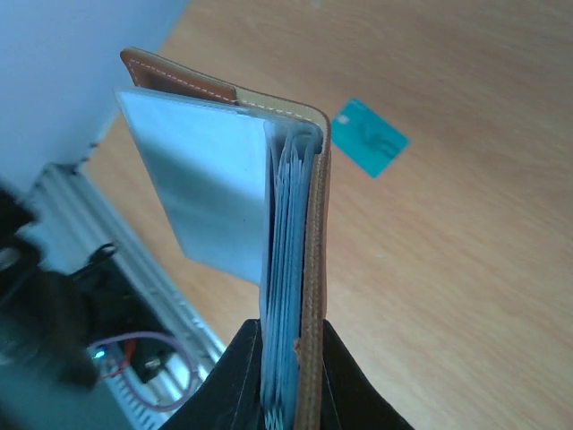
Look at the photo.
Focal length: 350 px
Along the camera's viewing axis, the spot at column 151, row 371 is 44.6 cm out.
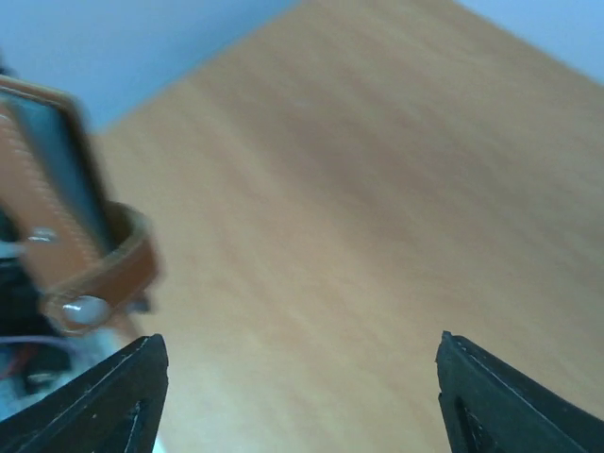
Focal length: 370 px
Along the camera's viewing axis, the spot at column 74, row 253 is 13.0 cm out.
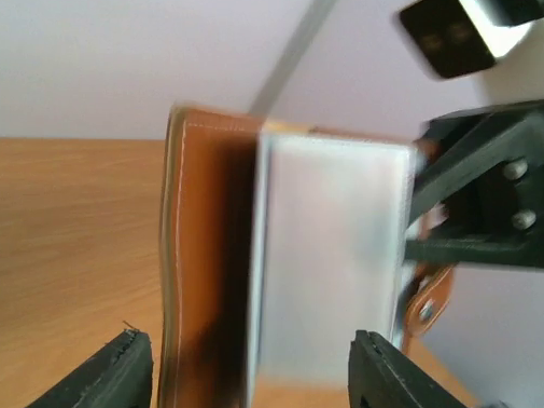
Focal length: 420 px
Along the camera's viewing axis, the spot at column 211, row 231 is 10.8 cm out.
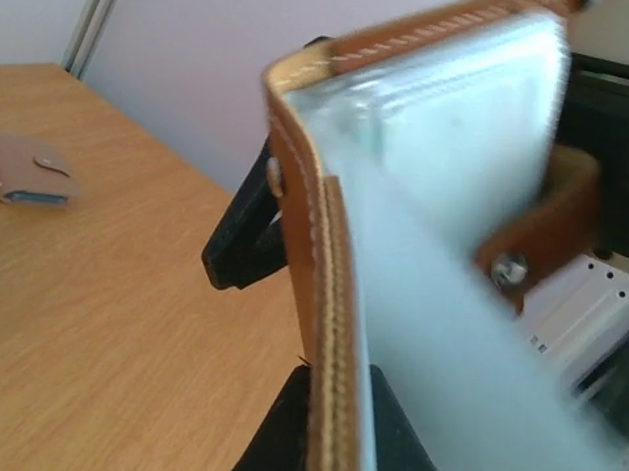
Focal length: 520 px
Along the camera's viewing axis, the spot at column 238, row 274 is 14.3 cm out.
